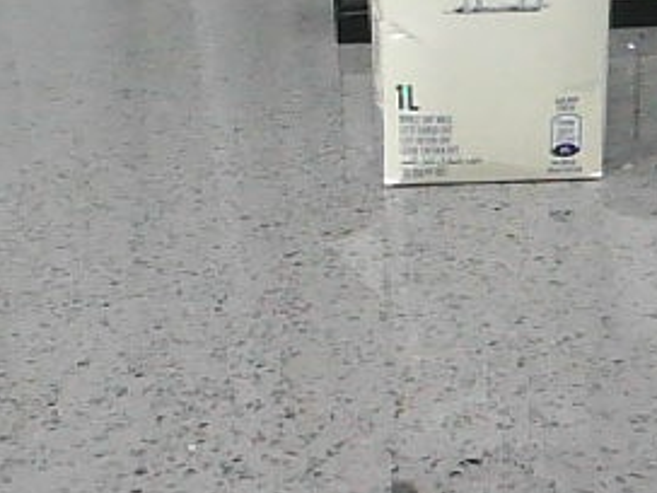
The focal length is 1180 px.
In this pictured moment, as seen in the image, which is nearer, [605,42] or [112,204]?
[605,42]

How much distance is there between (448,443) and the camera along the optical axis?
0.26m

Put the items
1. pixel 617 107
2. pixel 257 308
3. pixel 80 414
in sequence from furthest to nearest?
pixel 617 107 > pixel 257 308 > pixel 80 414

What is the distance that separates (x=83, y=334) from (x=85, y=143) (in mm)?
163

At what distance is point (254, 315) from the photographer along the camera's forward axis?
1.058 feet

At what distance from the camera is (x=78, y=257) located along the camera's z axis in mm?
367

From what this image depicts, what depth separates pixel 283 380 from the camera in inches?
11.42

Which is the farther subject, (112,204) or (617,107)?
(617,107)

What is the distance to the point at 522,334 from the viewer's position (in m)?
0.30

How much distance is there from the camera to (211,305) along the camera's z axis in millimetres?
330

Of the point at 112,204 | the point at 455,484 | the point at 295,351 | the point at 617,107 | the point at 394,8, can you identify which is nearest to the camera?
the point at 455,484

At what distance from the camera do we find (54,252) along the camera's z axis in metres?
0.37

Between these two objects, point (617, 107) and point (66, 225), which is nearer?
point (66, 225)

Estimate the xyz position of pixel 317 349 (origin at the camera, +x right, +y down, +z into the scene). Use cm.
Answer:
(-0.3, 2.6, 30.3)

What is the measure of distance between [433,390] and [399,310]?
4.3 cm

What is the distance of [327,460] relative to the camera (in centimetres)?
25.6

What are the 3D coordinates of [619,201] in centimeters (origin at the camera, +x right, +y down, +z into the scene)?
(9.4, -1.4, 38.1)

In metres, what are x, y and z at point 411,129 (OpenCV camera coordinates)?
(0.028, -0.038, 0.393)

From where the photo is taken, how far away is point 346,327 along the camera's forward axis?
31.3 centimetres

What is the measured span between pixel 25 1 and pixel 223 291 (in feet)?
1.38

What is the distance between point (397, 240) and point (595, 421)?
4.53 inches

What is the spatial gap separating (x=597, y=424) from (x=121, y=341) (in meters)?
0.13

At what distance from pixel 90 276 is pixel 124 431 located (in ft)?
0.30
